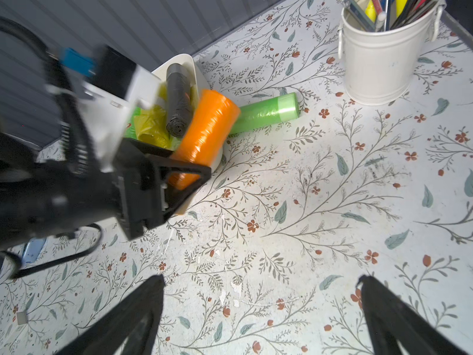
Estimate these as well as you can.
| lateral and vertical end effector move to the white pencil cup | 136 millimeters to the right, 94 millimeters up. |
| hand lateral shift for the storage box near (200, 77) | 128 millimeters to the left. |
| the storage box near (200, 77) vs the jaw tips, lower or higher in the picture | Higher. |
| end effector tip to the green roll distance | 281 millimeters. |
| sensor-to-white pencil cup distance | 238 millimeters. |
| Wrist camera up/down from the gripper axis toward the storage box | Up. |
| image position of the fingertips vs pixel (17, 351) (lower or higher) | Higher. |
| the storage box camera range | 394 millimeters. |
